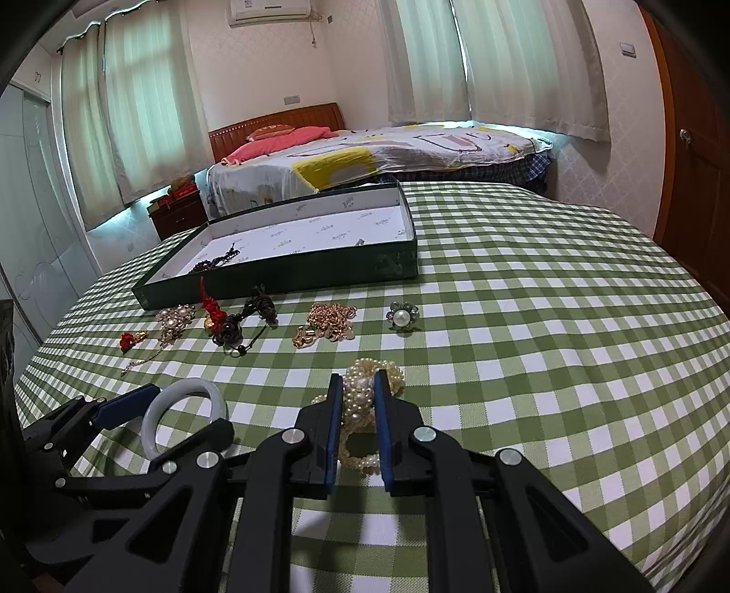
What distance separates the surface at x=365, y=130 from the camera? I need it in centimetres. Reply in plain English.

From where the picture was taken, the surface at x=365, y=130 is about 231.3 centimetres away.

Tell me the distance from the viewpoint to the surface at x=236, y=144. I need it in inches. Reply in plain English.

The depth of the surface at x=236, y=144 is 80.6 inches.

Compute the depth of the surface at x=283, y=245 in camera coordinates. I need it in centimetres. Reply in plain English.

The surface at x=283, y=245 is at a depth of 33.6 centimetres.

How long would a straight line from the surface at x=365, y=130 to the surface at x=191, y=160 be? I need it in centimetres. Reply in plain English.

The distance separating the surface at x=365, y=130 and the surface at x=191, y=160 is roughly 165.5 centimetres.

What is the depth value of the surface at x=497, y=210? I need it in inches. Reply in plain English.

The range from the camera to the surface at x=497, y=210 is 13.5 inches.

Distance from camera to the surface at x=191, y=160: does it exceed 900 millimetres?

Yep.

